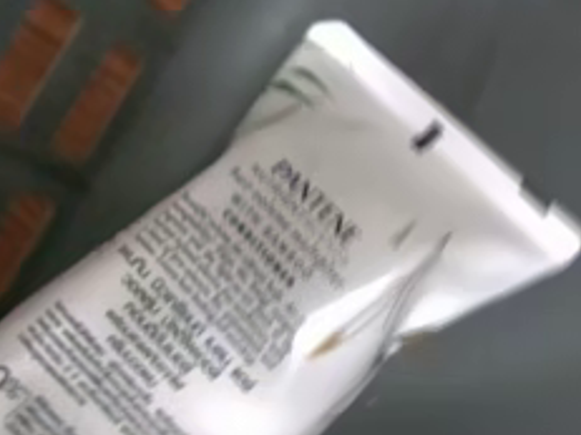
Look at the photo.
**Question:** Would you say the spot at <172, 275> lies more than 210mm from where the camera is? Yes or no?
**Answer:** No

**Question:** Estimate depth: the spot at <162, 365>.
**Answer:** About 153mm

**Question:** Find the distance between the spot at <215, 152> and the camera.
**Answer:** About 194mm

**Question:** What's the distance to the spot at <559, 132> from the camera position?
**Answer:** About 175mm

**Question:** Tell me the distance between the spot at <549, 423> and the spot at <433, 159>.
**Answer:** About 61mm

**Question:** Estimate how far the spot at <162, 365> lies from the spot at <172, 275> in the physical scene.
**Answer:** About 17mm

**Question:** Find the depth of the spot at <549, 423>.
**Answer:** About 168mm

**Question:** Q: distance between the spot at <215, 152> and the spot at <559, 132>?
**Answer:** About 78mm

